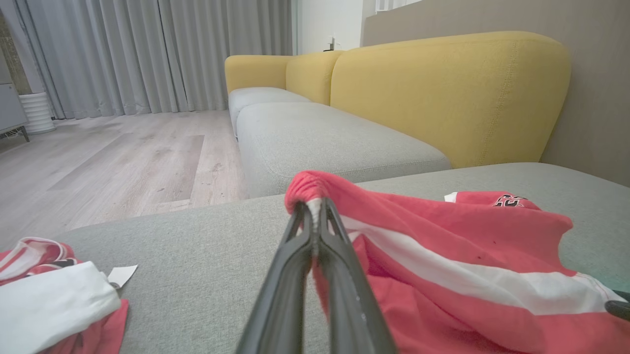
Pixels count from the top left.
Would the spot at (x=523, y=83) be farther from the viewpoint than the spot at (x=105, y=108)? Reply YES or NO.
NO.
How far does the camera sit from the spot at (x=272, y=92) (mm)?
2031 mm.
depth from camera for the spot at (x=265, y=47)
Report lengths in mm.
3301 mm.
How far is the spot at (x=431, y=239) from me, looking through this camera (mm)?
147 mm.
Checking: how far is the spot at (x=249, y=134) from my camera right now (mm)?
923 mm.
